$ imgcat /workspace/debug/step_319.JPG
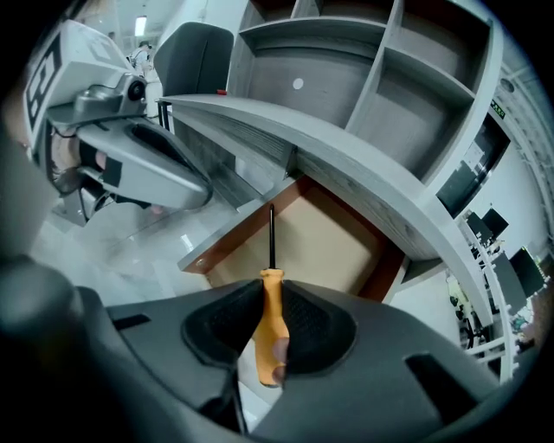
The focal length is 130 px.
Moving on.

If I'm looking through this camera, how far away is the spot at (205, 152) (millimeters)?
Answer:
617
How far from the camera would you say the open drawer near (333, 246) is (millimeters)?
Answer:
191
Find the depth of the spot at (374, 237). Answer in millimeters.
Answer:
193
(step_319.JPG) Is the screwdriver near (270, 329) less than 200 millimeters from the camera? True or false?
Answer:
true
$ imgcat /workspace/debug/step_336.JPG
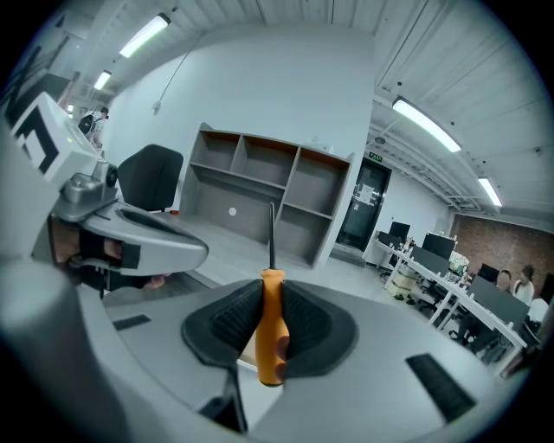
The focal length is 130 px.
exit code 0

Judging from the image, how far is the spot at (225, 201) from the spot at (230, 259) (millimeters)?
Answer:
439
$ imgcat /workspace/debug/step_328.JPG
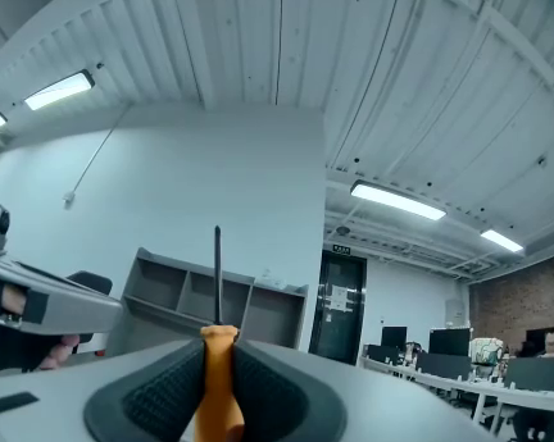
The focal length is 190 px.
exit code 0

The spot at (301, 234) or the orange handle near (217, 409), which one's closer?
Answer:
orange handle near (217, 409)
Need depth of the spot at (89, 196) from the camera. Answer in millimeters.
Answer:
1057
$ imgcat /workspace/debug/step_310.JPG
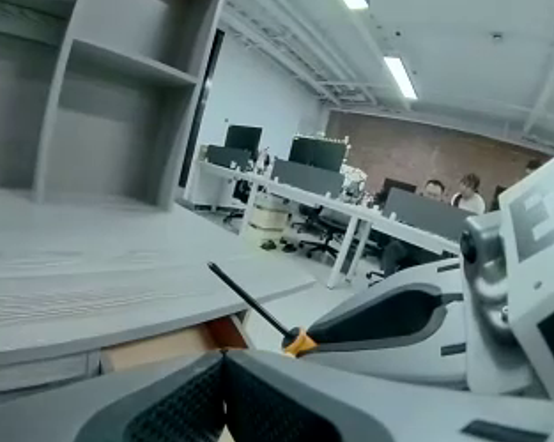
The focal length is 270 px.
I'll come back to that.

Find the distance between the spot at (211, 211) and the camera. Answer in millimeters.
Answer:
4015
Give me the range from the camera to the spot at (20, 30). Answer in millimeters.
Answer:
270
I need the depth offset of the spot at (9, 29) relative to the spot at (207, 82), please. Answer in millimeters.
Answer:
-3089
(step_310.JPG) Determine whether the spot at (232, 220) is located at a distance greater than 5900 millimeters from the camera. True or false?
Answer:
false
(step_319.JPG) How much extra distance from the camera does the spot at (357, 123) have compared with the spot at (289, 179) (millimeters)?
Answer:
121
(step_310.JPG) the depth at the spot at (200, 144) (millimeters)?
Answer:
3587
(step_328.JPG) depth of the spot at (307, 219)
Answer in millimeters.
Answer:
1175
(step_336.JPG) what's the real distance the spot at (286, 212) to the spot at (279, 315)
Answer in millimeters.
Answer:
659
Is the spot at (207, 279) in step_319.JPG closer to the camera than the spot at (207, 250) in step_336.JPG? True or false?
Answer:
false
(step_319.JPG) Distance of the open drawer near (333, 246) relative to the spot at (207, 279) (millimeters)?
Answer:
199
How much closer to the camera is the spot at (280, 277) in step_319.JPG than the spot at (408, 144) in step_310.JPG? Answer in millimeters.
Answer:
4535
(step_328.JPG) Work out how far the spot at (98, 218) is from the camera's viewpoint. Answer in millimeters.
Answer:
990
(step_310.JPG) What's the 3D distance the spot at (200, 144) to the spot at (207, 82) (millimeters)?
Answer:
873
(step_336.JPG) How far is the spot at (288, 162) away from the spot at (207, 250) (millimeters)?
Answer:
699
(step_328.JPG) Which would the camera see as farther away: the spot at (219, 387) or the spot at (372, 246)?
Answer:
spot at (372, 246)
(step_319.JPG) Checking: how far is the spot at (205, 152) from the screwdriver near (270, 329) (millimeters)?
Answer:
791
